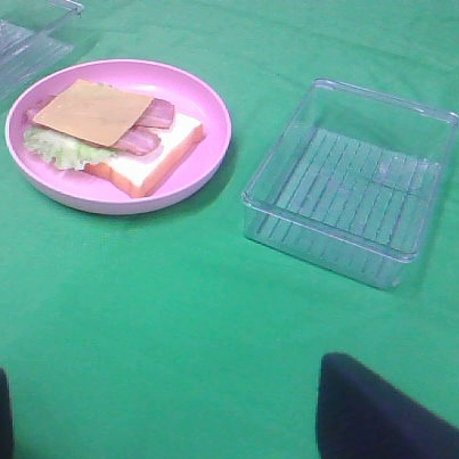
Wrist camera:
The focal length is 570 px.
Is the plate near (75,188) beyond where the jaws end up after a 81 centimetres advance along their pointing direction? No.
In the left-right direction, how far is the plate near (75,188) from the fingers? 6.1 centimetres to the left.
